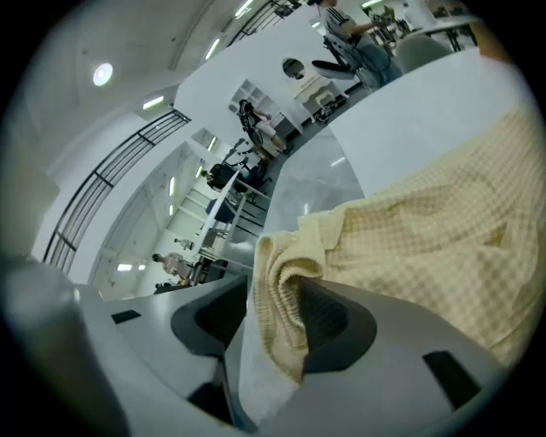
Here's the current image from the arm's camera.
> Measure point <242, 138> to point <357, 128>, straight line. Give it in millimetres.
That's roughly 3999 mm.
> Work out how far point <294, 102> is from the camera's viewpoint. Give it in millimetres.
2570 mm from the camera.
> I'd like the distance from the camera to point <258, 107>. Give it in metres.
Its depth is about 2.708 m.
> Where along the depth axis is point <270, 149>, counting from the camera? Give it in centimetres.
Close to 327.6 cm.
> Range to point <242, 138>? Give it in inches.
Approximately 135.5 in.
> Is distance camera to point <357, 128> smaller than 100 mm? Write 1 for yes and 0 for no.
0
